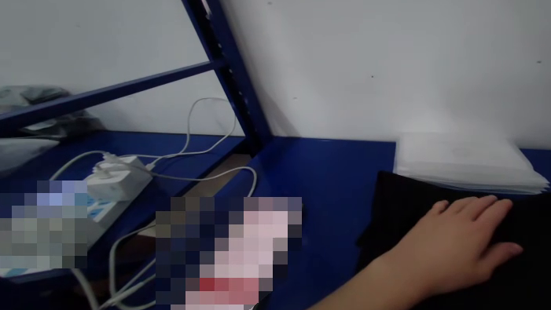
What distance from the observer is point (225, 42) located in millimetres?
412

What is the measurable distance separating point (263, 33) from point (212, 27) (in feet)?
0.272

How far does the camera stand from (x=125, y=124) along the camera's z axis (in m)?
0.766

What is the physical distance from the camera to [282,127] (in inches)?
21.62

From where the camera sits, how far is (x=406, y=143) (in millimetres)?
393

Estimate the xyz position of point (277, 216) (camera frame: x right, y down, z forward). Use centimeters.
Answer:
(0.8, 10.7, 38.3)

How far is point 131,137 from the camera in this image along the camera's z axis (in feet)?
2.733

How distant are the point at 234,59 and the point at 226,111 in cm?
19.0

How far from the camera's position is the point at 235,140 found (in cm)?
58.0

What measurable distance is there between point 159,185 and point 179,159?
0.079m

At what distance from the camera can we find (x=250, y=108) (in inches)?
20.20

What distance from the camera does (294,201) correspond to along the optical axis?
37.6 centimetres

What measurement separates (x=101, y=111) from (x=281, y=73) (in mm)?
548

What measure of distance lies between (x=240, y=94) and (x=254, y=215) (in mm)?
281

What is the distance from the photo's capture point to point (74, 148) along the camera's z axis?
900mm

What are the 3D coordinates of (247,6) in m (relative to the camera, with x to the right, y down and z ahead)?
(-0.052, -0.307, 0.355)

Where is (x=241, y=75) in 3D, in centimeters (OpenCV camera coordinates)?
(-6.5, -19.5, 46.0)
